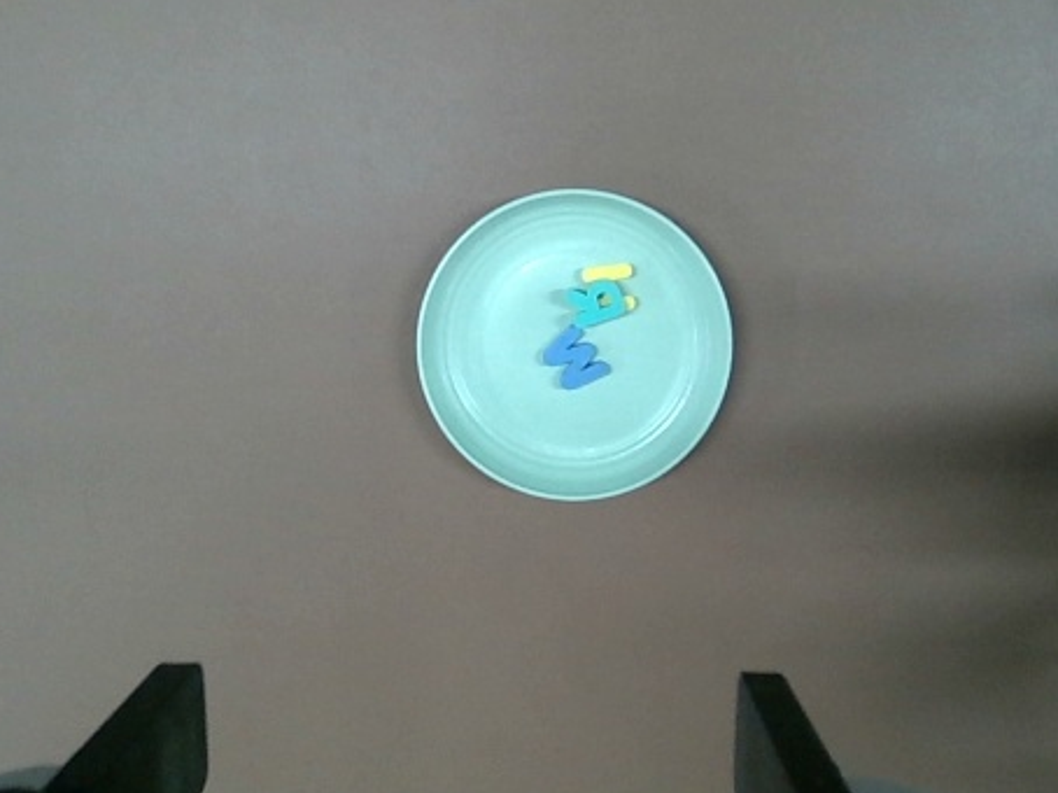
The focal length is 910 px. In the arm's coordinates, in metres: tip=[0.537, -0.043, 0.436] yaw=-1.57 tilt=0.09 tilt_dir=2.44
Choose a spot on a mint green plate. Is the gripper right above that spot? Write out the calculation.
Mint green plate: at (476, 413)
Spot straight below the gripper: (552, 366)
Error right in the picture ~ -0.051 m
Error up in the picture ~ -0.031 m
Picture right, in the arm's axes = (cos(yaw), sin(yaw)) = (cos(-1.57), sin(-1.57)) = (0.001, -1.000)
Picture up, in the arm's axes = (-sin(yaw), cos(yaw)) = (1.000, 0.001)
Move = error right * picture right + error up * picture up = -0.051 * (0.001, -1.000) + (-0.031) * (1.000, 0.001) = (-0.031, 0.051) m
New position = tip + move = (0.537, -0.043) + (-0.031, 0.051) = (0.506, 0.008) m
Distance to move = sqrt((-0.031)**2 + 0.051**2) = 0.060 m
Lined up (within 0.02 m)? 0.060 >= 0.02, so no
